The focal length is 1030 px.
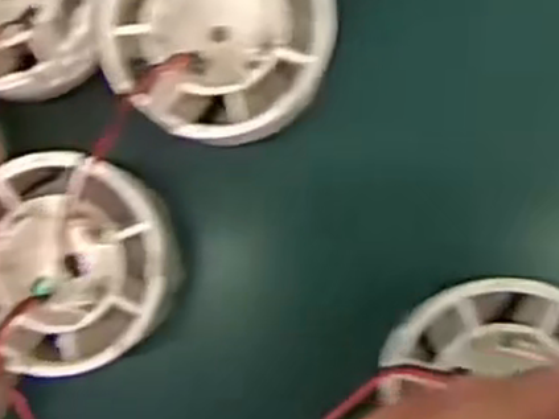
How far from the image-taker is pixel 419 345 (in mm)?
237

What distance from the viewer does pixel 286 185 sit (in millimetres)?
320

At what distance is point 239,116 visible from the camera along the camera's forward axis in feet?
0.787

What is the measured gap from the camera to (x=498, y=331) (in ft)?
0.775

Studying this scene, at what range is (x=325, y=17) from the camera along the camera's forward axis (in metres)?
0.239

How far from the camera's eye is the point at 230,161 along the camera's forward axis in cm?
31.3

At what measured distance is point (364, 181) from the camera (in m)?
0.325

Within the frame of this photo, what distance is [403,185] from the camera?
0.324 meters

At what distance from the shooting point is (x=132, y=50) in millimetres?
243
